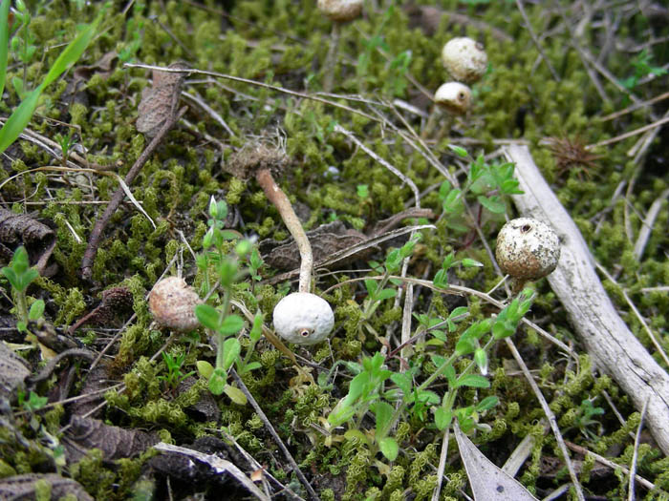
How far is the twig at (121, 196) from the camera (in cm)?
25.6
